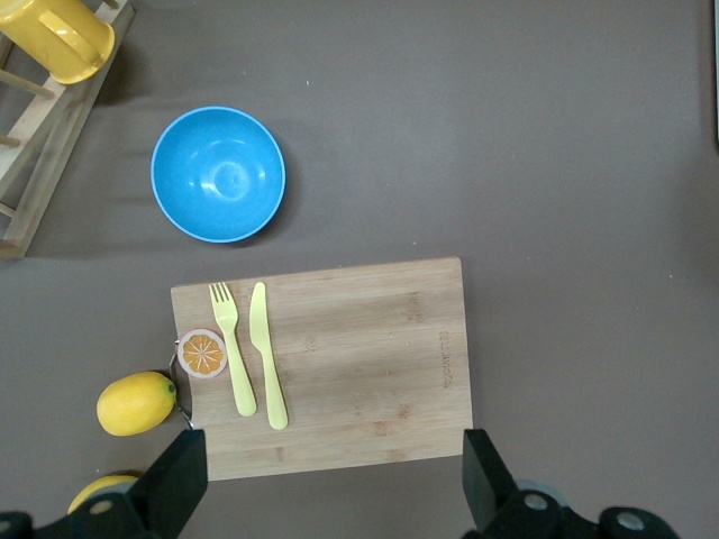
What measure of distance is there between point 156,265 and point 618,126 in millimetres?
551

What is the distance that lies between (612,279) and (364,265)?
0.29 meters

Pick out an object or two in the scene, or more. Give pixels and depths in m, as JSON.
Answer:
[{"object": "lemon", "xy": [136, 403], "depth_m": 0.460}, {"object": "board", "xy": [361, 361], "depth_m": 0.502}, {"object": "yellow fork", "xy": [234, 353], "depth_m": 0.492}, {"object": "small orange-slice disc", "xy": [203, 353], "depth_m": 0.493}]

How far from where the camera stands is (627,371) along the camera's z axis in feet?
1.72

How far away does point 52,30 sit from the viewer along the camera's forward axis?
14.53 inches

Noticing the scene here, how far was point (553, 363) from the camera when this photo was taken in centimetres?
52.2

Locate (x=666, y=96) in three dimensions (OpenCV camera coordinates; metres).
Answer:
(0.344, -0.202, 0.488)

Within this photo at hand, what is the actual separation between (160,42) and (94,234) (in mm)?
225

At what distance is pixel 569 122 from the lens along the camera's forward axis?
0.49 metres

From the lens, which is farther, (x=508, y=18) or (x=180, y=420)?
(x=180, y=420)

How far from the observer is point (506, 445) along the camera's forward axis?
533mm

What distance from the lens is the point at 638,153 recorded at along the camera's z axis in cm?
49.5

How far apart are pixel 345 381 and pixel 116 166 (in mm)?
354

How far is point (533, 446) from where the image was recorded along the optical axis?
21.01 inches

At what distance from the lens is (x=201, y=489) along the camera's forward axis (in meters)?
0.14

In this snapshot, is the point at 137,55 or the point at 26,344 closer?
the point at 137,55

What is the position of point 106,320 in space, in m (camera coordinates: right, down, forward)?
(-0.300, 0.054, 0.504)
